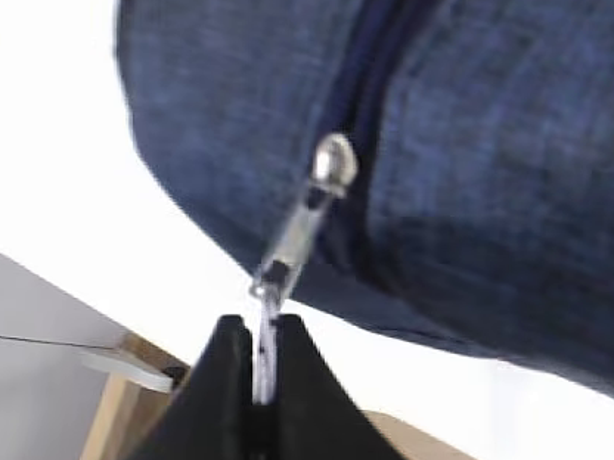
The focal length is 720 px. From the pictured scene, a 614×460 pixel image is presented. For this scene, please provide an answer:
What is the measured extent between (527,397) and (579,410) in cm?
1.7

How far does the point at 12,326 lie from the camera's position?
1206mm

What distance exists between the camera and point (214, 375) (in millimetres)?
95

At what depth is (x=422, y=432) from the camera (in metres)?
0.281

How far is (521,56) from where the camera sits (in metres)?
0.087

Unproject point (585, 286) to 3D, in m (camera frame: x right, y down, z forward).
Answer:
(0.033, 0.007, 0.089)

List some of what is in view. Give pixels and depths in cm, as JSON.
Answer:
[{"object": "zipper slider", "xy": [334, 161], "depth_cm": 10.4}]

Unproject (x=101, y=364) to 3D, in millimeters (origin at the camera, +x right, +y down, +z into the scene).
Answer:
(-368, 242, 1285)

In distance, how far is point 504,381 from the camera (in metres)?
0.264

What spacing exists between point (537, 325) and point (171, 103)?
6.9 centimetres

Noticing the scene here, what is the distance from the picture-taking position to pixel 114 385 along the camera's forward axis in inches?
54.14

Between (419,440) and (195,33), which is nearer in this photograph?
(195,33)

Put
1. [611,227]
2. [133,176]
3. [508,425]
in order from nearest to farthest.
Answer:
1. [611,227]
2. [508,425]
3. [133,176]

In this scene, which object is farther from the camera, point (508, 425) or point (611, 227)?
point (508, 425)

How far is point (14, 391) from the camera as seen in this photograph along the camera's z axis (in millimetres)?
1247

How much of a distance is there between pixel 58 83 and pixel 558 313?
0.454 m

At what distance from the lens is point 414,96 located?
0.310ft
